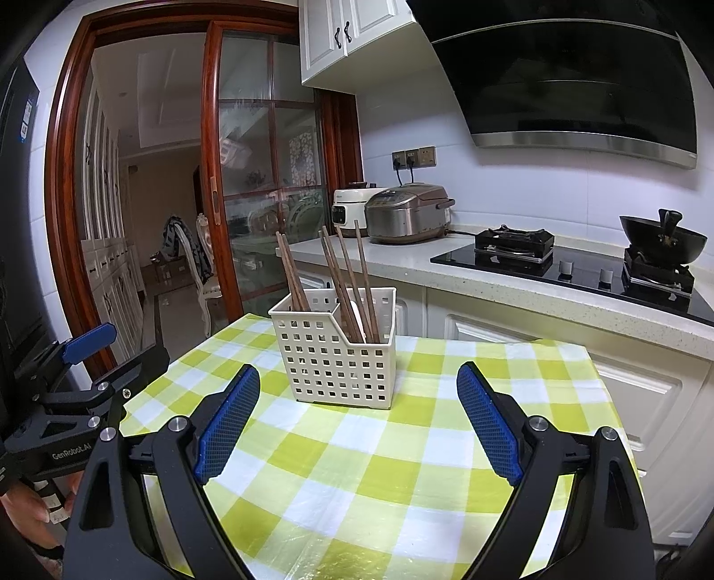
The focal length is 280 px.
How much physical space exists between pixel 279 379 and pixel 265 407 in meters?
0.070

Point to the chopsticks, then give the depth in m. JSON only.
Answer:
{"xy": [352, 283], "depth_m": 0.376}

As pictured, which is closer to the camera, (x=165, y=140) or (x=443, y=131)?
(x=443, y=131)

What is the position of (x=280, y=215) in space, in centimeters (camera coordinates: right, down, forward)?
(-41.0, -41.7, 136.5)

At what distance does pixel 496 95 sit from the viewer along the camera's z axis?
0.656 meters

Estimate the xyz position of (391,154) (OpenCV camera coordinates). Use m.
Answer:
(0.168, -0.730, 1.289)

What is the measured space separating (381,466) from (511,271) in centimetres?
50.8

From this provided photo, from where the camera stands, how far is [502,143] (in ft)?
2.627

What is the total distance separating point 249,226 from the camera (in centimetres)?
124.8

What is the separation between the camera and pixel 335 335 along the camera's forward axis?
0.319 m

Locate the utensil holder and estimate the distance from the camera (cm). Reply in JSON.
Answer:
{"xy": [339, 357], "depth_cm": 33.0}

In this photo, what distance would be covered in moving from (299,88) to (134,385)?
5.440ft

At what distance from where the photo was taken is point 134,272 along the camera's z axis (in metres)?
3.372

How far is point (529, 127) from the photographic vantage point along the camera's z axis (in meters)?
0.675

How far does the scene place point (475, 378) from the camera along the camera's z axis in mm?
106

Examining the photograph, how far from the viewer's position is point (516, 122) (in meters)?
0.694

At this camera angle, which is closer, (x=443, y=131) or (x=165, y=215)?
(x=443, y=131)

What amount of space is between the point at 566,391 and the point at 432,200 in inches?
31.45

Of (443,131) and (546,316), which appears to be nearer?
(546,316)
